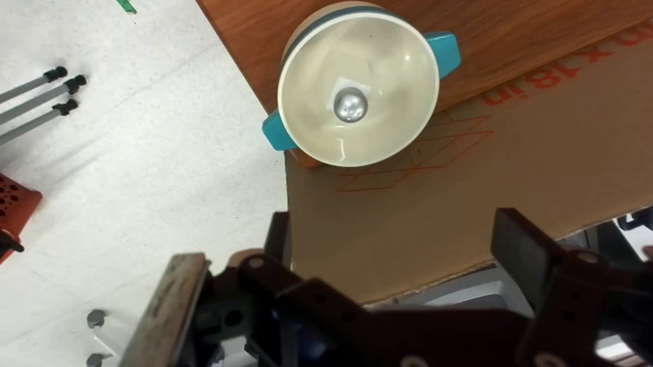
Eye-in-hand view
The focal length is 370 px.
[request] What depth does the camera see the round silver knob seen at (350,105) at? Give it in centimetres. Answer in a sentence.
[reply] The depth of the round silver knob seen at (350,105) is 26.8cm.
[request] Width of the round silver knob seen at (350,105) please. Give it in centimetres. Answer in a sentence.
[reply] The round silver knob seen at (350,105) is approximately 2.5cm in width.
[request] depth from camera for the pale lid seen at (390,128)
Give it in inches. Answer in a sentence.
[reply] From the viewpoint of this photo, the pale lid seen at (390,128) is 12.2in away.
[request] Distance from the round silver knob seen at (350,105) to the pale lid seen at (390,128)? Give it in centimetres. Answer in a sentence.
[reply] The pale lid seen at (390,128) and the round silver knob seen at (350,105) are 5.6cm apart.
